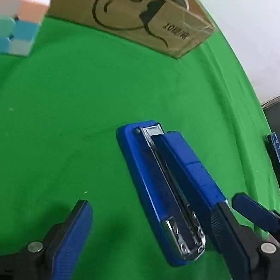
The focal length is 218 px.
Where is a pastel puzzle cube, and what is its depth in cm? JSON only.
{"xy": [9, 8], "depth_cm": 9.4}
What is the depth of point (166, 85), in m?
0.266
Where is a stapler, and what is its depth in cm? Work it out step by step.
Location: (166, 187)
Edges: (140, 201), (207, 173)
Span in the image = √((207 − 140)² + (201 − 173)²) = 73 px
Real span ≈ 5.6 cm
Depth = focal length × real span / span in the image = 218 × 5.6 / 73 = 16.7 cm
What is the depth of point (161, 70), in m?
0.267
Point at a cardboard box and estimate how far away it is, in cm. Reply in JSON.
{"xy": [128, 8], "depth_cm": 18.7}
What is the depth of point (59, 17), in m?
0.168
